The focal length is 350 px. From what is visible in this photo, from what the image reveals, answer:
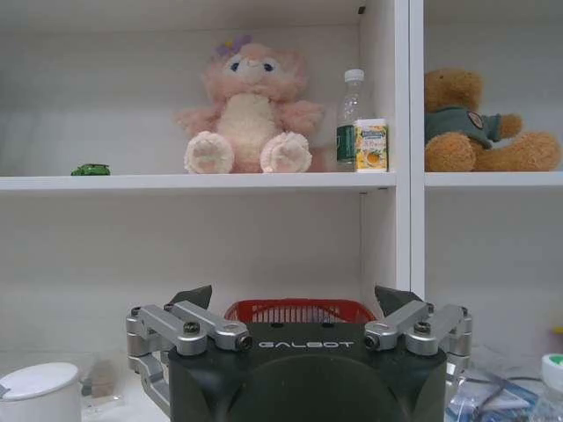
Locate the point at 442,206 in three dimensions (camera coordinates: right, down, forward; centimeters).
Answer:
(33.1, -1.6, 68.9)

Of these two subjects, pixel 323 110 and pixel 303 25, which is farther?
pixel 303 25

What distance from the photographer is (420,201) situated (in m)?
0.46

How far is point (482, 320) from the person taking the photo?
68.9cm

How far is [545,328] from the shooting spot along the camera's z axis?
683 millimetres

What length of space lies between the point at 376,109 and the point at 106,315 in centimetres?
66.2

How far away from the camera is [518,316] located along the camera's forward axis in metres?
0.69

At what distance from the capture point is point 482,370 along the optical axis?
0.56 metres

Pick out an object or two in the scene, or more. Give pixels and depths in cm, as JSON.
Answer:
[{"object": "pink plush toy", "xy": [248, 109], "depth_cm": 56.7}]

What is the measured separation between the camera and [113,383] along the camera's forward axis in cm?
56.2

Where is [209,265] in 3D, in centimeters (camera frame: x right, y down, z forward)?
(-13.7, 10.5, 70.7)

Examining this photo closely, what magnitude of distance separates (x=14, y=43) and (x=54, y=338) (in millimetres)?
625

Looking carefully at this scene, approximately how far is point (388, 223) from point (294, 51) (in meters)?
0.36

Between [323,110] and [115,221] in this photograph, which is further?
[115,221]

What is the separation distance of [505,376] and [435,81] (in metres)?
0.50

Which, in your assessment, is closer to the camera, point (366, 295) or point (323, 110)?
point (323, 110)

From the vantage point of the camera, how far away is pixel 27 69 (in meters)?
0.72

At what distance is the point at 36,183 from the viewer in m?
0.47
